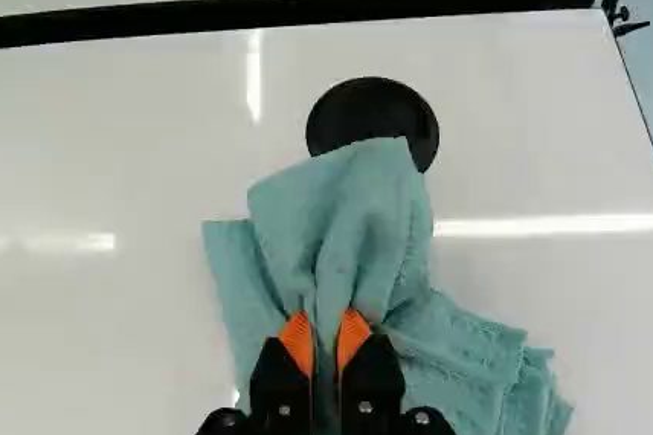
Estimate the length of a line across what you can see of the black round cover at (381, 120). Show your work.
Real span ≈ 8.8 cm
Edges: (311, 111), (438, 129)
Apparent span = √((438 − 311)² + (129 − 111)²) = 128 px
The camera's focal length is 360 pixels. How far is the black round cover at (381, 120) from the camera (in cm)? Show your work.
Distance from the camera = focal length × real span / apparent span = 360 × 8.8 / 128 = 24.8 cm
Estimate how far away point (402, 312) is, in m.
0.194
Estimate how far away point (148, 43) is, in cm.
27.4
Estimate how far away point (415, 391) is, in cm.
18.2
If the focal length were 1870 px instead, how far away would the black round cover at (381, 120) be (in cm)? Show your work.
Distance from the camera = focal length × real span / apparent span = 1870 × 8.8 / 128 = 128.6 cm
